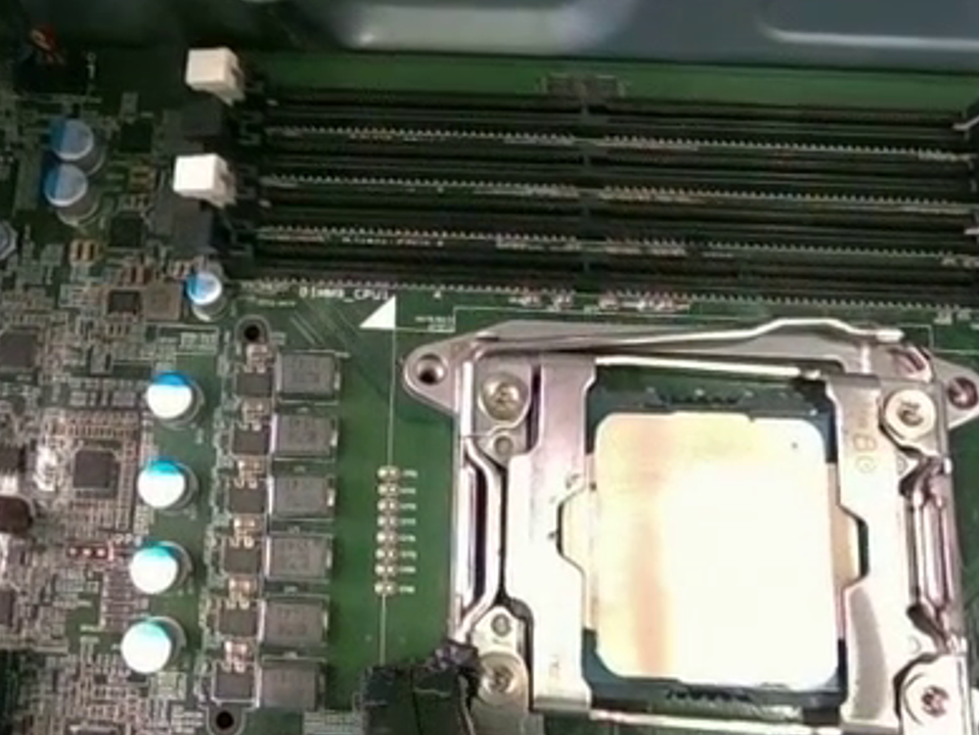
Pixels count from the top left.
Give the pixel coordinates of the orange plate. I don't see an orange plate.
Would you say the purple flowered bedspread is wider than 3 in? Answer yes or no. I can't see the purple flowered bedspread here.
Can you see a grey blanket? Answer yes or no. No.
Find the cpu. Give the pixel, then the depth in inches. (721,544), 6 in
